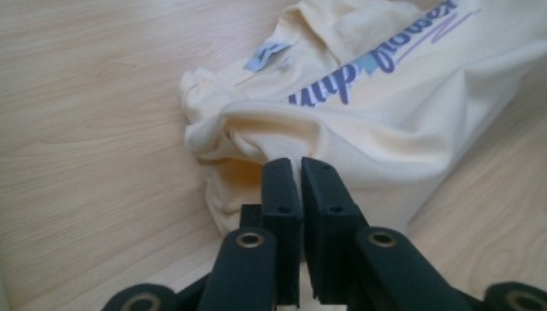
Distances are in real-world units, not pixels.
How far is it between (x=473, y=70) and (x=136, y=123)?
8.93 inches

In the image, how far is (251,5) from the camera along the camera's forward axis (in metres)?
0.369

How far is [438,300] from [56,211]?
210mm

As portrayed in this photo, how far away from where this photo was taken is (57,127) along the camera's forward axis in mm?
233

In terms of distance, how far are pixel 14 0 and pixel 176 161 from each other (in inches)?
10.14

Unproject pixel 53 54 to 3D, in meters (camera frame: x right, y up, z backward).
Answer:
(-0.187, 0.085, -0.279)

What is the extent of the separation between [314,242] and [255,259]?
22mm

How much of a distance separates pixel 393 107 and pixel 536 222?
5.16 inches

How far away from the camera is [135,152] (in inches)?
8.98

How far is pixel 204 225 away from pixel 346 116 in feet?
0.353

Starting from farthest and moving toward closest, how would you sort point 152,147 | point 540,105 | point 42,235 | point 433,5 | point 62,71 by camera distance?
point 433,5, point 540,105, point 62,71, point 152,147, point 42,235

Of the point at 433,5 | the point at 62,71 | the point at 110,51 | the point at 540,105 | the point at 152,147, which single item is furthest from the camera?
the point at 433,5

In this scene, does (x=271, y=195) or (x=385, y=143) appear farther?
(x=385, y=143)

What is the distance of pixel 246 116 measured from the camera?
16.4 centimetres

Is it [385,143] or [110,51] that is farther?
[110,51]

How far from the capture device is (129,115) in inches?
9.79

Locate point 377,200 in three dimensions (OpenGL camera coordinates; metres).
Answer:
(0.057, -0.025, -0.184)

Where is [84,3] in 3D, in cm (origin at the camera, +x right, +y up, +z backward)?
(-19.0, 15.2, -33.1)

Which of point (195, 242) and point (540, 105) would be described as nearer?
point (195, 242)

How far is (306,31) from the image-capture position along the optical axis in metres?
0.348

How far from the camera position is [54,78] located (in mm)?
262

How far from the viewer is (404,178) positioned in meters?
0.184

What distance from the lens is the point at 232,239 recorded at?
73mm
